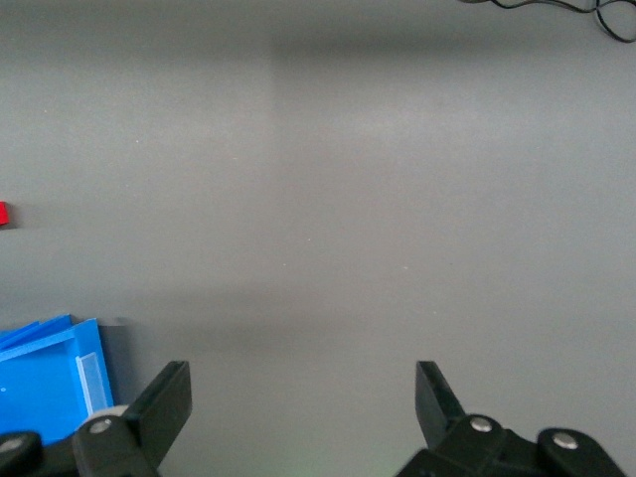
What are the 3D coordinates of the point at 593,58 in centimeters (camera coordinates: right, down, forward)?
(38.9, -25.9, 54.3)

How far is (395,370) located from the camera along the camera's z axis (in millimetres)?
625

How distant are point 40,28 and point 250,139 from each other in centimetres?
35.2

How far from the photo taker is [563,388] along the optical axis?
2.027 feet

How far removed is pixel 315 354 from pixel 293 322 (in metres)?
0.064

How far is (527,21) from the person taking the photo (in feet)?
1.772

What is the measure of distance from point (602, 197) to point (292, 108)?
19.06 inches

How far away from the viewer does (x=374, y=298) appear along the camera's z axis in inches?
24.04

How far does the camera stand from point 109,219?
608mm

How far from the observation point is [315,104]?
1.877 ft

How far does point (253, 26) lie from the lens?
0.557 metres

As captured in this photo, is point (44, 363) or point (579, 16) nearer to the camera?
point (579, 16)

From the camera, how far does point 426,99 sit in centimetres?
56.2

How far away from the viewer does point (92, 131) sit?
1.931 feet

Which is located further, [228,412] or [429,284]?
[228,412]

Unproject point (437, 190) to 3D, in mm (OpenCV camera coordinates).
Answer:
(177, -75, 581)

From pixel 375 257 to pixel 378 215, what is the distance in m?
0.067

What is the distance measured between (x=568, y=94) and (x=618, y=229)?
0.710 feet

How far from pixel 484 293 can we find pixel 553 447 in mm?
548

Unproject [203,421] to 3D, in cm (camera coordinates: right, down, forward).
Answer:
(-20.0, 30.9, 65.0)

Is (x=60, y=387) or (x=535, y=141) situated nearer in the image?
(x=535, y=141)
